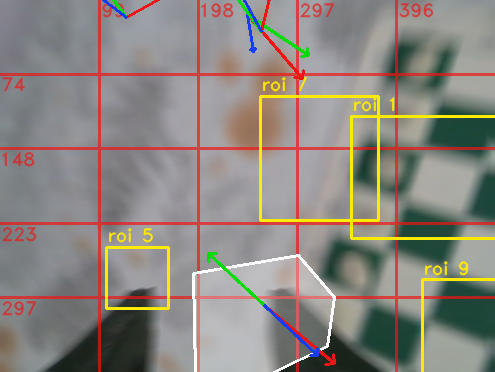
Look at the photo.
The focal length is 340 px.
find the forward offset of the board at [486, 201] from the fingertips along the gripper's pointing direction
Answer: 12.3 cm
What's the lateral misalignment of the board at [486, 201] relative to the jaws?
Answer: right 18.2 cm
